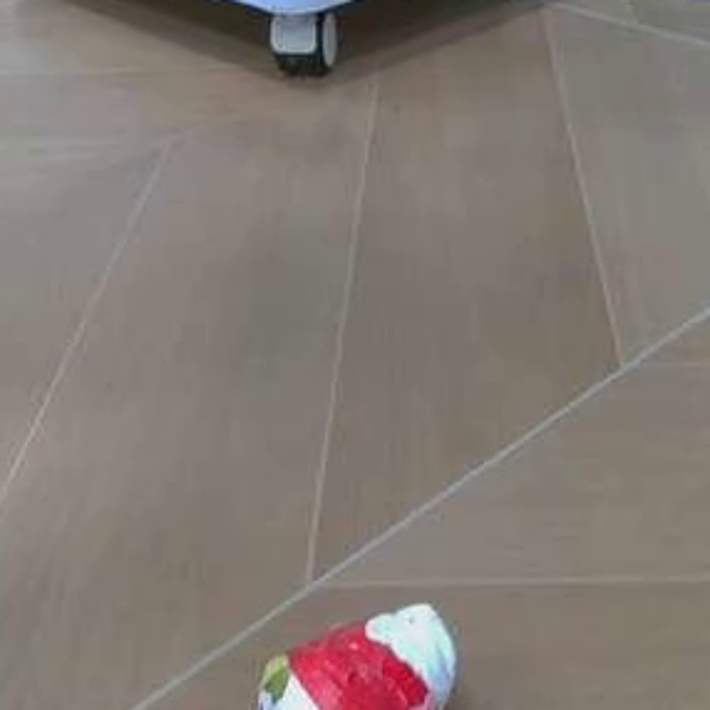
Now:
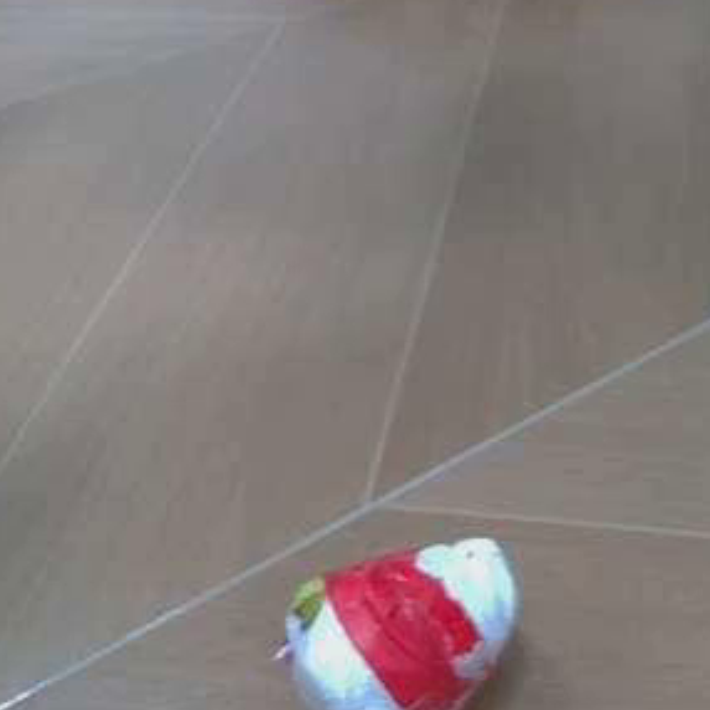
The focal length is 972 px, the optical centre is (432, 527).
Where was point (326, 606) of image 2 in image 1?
[292, 679]
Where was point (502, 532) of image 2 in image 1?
[435, 597]
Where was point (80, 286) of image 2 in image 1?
[11, 410]
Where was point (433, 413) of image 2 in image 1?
[357, 496]
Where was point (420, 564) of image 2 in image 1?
[370, 633]
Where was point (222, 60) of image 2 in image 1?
[116, 184]
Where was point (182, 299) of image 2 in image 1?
[111, 413]
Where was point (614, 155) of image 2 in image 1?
[489, 246]
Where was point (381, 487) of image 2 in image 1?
[319, 569]
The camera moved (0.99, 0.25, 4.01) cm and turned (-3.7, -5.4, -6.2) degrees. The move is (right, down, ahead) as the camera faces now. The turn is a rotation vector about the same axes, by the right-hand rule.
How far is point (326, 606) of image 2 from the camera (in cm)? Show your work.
In image 1: (292, 679)
Lens distortion: small
Corrected for the turn = (292, 679) rotated by (3.7, 5.4, 6.2) degrees = (373, 603)
Shift in x = 373 - 326 = 47 px
Pixels from centre = 373 - 432 = -59 px
Depth = (focal length · move right - pixels from centre · move ahead) / shift = (972 · 0.99 - (-59) · 4.01) / 47 = (962.28 - (-236.59)) / 47 = 1198.87 / 47 = 25.5 cm
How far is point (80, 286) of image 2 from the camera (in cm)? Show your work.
In image 1: (11, 410)
Lens distortion: small
Corrected for the turn = (11, 410) rotated by (3.7, 5.4, 6.2) degrees = (130, 312)
Shift in x = 130 - 80 = 50 px
Pixels from centre = 130 - 432 = -302 px
Depth = (focal length · move right - pixels from centre · move ahead) / shift = (972 · 0.99 - (-302) · 4.01) / 50 = (962.28 - (-1211.02)) / 50 = 2173.3 / 50 = 43.5 cm
